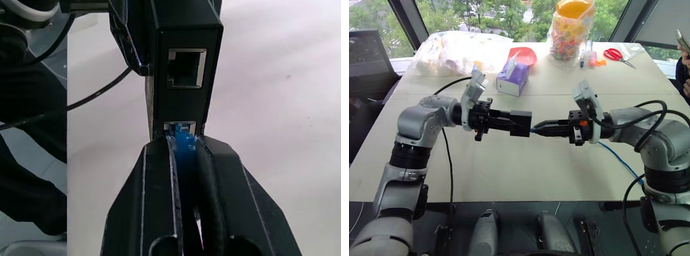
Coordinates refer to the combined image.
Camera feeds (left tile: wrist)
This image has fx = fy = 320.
In this image, which is closer: the spot at (328, 72) or the spot at (235, 199)?
=> the spot at (235, 199)
How far off is the spot at (316, 146) from whoever took this picture? Report lengths in mm.
=> 266 millimetres
Tell me the distance from the viewpoint to the spot at (263, 69). Report lengths in mm.
=> 346 millimetres
how far is the spot at (328, 72) from the spot at (300, 117) in real life
Report lengths in mm.
=> 69 millimetres
